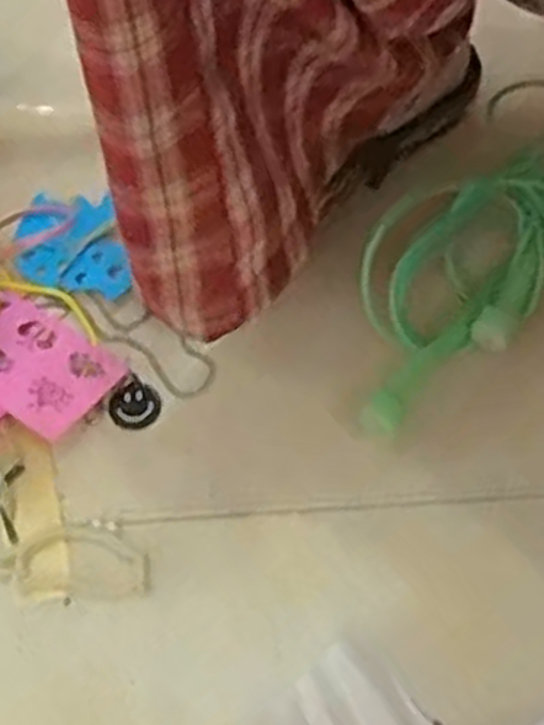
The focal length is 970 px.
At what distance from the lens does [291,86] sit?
1.276 ft

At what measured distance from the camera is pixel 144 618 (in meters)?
0.444

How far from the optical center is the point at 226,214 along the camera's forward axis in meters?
0.356

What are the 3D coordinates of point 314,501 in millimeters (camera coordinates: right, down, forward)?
(20, 67, 472)

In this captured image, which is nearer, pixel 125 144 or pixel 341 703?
pixel 125 144

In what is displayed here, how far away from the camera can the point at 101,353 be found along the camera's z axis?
0.505 meters

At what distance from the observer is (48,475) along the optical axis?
47.7cm

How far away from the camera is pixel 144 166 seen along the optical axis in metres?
0.313

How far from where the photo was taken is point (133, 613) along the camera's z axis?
445 mm

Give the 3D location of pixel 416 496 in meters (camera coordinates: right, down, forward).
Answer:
(0.069, 0.064, 0.472)

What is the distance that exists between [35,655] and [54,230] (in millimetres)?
227

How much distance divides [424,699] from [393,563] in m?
0.061

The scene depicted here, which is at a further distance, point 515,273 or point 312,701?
point 515,273

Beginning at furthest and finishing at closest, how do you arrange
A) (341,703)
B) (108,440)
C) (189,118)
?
(108,440)
(341,703)
(189,118)

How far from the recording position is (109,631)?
0.441m

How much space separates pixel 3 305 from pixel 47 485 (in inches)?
4.14

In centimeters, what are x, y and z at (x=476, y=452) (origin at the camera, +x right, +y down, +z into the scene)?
(10.0, 4.4, 48.4)

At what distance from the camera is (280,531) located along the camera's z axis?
46.4 centimetres

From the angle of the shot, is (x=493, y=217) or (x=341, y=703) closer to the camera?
(x=341, y=703)

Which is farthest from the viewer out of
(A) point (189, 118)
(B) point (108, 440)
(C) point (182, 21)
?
(B) point (108, 440)

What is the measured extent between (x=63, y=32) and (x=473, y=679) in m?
0.514

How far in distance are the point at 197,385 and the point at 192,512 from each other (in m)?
0.070

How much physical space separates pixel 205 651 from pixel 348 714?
0.221 feet
